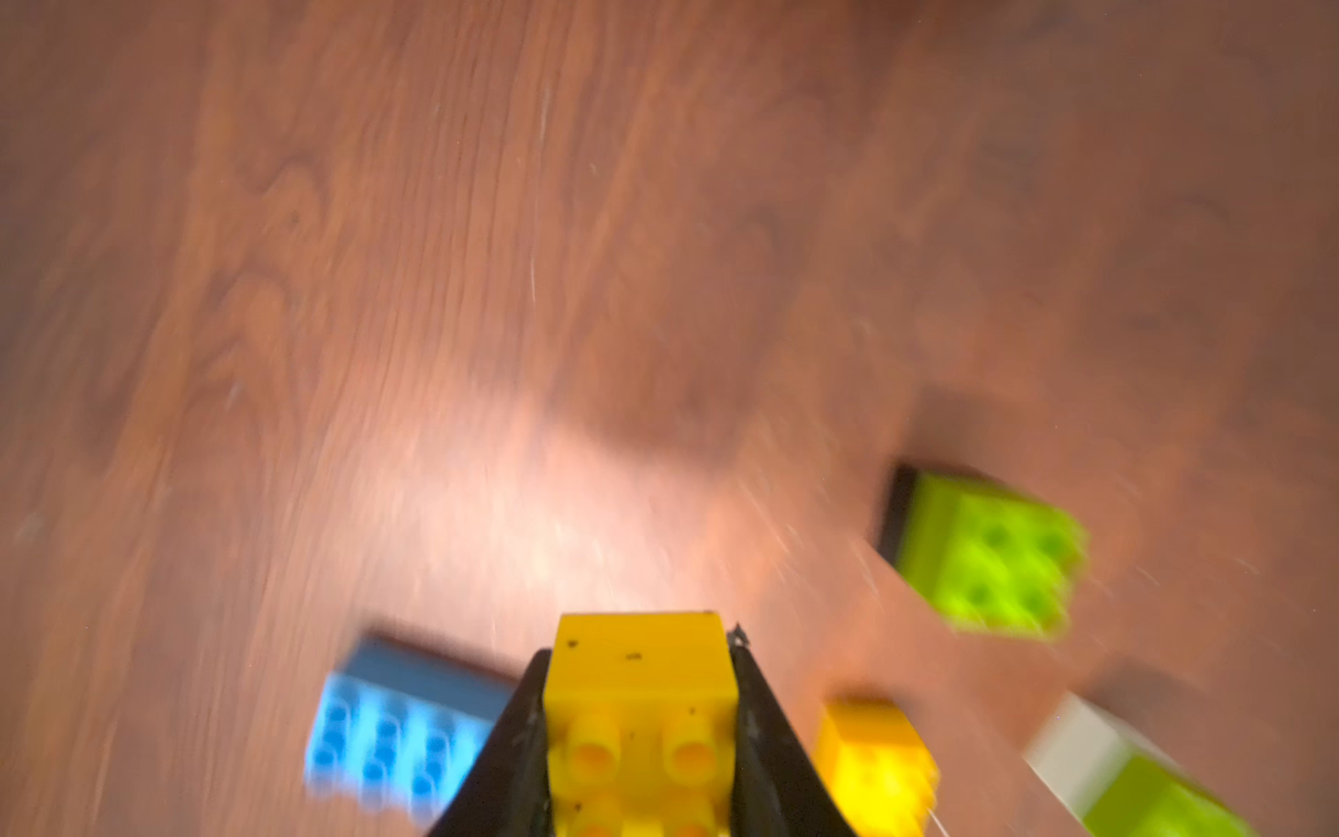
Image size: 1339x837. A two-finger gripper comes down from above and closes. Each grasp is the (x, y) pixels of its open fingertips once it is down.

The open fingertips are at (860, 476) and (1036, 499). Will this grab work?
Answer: Yes

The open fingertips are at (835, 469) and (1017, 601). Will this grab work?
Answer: Yes

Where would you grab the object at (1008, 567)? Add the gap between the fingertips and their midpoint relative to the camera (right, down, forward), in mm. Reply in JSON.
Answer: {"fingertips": [[865, 508], [1022, 491]], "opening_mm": 54, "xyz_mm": [95, 26, 155]}

